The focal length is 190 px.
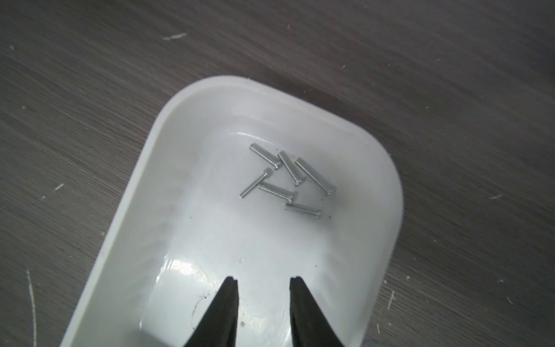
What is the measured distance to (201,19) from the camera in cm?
19.9

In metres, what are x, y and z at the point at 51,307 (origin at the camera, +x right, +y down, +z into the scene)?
(-0.197, 0.112, 0.175)

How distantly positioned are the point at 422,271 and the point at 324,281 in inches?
3.72

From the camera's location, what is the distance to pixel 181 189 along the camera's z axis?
0.185 meters

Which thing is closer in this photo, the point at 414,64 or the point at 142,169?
the point at 142,169

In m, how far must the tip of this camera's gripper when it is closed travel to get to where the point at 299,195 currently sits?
0.101

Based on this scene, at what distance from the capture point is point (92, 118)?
0.189 metres

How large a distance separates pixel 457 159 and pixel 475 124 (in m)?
0.040

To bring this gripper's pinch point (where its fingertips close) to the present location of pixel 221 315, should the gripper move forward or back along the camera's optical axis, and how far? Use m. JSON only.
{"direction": "back", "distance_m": 0.026}

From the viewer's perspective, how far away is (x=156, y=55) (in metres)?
0.195

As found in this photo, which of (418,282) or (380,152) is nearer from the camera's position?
(380,152)

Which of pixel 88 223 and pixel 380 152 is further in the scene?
pixel 88 223

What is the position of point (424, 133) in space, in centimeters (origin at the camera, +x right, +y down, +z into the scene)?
(15.8, -3.9, 19.6)

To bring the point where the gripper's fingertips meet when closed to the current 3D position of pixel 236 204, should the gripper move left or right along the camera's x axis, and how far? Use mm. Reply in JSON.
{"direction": "left", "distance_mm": 31}

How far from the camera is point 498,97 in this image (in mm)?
201

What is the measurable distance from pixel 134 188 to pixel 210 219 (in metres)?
0.076

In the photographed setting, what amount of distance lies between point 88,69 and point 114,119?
56 mm

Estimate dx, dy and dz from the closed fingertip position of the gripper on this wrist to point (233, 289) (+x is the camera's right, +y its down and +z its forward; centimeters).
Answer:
(-1.6, -0.4, -1.1)

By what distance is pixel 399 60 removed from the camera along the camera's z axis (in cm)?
20.1

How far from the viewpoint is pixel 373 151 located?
0.423 ft

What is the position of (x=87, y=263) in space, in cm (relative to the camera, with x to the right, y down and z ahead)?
(-16.7, 7.7, 17.9)

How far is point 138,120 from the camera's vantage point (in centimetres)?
19.0

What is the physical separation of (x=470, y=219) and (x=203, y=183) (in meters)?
0.262

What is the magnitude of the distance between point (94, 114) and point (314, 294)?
265 mm

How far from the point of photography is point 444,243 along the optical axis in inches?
7.34
